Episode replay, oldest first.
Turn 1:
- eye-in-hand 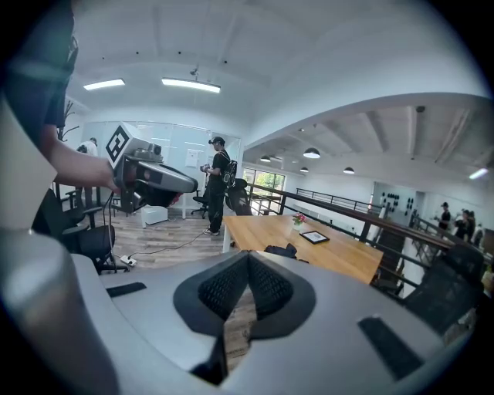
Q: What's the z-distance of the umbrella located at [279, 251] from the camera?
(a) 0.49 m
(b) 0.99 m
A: a
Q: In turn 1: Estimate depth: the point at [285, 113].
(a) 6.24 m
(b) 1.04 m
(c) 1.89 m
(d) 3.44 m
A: c
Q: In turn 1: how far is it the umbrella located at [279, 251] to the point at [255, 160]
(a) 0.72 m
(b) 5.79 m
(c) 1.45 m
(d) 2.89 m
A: b
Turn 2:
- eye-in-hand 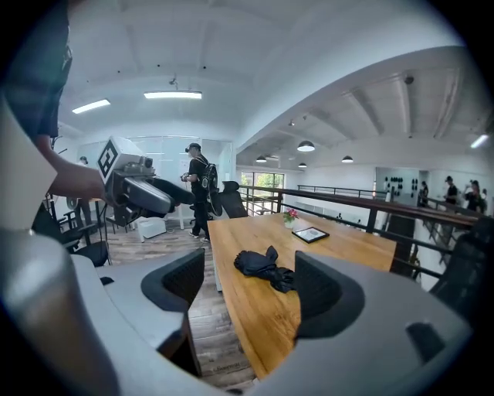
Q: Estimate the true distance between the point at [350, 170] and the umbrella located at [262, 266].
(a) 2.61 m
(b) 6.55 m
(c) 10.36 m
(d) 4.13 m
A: b
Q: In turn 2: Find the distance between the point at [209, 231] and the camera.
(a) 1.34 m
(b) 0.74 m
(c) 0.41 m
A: b
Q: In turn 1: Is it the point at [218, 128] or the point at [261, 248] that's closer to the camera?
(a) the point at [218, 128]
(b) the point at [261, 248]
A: b
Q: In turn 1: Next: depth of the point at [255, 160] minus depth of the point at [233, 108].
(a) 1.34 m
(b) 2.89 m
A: b
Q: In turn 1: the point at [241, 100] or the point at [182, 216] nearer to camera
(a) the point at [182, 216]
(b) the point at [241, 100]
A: a
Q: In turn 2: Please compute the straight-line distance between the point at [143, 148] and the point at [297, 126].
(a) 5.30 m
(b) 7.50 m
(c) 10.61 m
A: a
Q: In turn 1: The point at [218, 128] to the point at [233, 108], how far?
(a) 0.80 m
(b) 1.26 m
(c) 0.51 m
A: a
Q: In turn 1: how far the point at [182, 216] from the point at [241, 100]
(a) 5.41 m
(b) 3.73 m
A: b
